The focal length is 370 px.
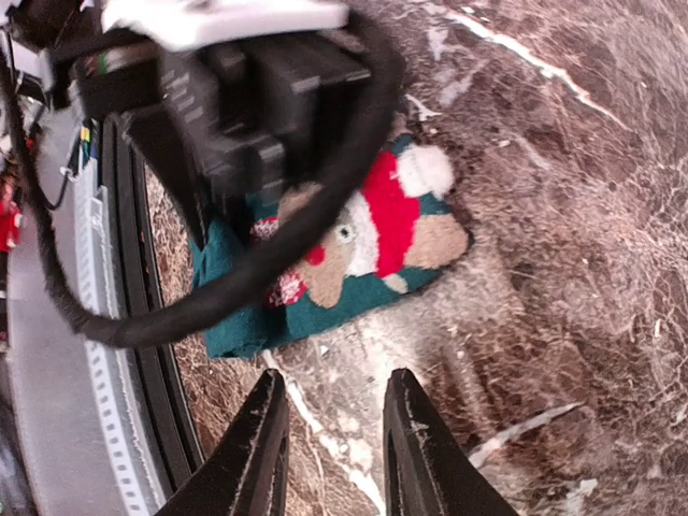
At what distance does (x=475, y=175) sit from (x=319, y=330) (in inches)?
3.35

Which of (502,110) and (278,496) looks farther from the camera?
(502,110)

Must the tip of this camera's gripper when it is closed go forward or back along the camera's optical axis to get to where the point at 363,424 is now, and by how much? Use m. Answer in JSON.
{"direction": "forward", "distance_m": 0.054}

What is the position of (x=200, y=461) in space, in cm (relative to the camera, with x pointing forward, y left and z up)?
(17.8, 7.5, -11.5)

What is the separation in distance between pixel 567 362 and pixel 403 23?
15.9 cm

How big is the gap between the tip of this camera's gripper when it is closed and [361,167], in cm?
5.0

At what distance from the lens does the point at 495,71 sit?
0.12 m

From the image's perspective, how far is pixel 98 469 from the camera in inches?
9.35

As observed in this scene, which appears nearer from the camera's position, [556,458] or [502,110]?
[556,458]

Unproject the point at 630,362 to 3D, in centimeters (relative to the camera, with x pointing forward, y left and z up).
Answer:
(8.9, -9.6, -3.3)

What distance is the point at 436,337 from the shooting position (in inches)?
4.93

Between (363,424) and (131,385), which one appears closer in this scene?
(363,424)

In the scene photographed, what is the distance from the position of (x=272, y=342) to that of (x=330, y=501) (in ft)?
0.25

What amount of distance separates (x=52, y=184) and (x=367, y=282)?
46.8 centimetres

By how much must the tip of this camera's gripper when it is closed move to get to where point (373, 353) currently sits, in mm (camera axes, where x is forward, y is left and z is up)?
(56, -14, -6)

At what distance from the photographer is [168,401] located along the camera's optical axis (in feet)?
0.65

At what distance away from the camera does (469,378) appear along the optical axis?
11.7cm

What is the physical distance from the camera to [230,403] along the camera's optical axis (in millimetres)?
171

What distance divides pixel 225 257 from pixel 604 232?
0.14 m

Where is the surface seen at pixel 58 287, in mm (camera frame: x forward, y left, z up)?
(83, 76, -8)

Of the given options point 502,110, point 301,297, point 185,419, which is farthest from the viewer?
point 185,419

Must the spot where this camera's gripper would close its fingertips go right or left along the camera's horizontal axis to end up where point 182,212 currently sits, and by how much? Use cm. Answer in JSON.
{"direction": "left", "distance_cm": 6.3}

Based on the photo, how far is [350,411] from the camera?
13.8 cm

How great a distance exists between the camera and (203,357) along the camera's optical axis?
18.4 cm

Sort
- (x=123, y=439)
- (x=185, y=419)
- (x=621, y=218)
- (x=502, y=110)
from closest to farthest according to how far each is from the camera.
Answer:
(x=621, y=218) → (x=502, y=110) → (x=185, y=419) → (x=123, y=439)

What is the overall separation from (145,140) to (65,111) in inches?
19.31

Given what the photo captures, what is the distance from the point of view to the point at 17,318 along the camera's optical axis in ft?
1.37
